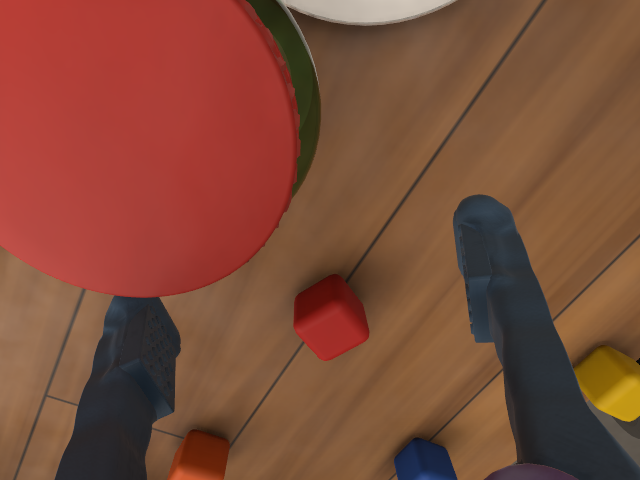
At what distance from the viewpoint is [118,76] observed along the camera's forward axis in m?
0.065

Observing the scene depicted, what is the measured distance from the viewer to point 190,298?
0.243 meters

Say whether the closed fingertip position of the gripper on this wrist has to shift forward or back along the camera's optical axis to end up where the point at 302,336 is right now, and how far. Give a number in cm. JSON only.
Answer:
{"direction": "forward", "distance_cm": 8.1}

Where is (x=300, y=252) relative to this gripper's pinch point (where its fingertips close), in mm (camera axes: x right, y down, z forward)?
(-7, -5, 96)

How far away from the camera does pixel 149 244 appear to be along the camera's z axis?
0.080 metres

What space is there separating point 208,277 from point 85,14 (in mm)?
51

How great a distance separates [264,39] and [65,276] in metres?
0.063

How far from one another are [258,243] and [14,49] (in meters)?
0.052

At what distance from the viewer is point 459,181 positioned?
0.215m

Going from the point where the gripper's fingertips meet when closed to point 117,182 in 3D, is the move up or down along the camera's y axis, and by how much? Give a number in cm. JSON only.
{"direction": "up", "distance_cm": 2.3}

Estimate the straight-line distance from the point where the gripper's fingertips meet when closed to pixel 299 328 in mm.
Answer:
88

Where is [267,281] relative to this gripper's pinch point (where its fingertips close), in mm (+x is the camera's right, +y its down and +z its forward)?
(-28, 14, 105)

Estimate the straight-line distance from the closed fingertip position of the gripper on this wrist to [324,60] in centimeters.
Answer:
11.0

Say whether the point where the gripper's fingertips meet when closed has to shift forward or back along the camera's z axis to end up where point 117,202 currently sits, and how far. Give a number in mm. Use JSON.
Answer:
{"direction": "back", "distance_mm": 60}

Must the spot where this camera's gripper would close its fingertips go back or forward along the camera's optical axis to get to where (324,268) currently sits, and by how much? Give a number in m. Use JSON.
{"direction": "forward", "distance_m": 0.102}

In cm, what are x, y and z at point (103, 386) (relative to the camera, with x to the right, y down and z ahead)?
(-5.4, 3.6, 9.6)

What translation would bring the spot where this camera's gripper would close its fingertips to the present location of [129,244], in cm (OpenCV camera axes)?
(-3.5, -1.1, -5.6)

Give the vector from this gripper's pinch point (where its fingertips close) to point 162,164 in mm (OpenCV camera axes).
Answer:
(-25, -26, -63)

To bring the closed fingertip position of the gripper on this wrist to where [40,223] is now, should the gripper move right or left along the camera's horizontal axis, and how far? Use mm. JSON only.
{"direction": "left", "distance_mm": 51}

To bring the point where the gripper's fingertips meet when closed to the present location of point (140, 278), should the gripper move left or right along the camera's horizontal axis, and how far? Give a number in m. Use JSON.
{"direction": "left", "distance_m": 0.034}
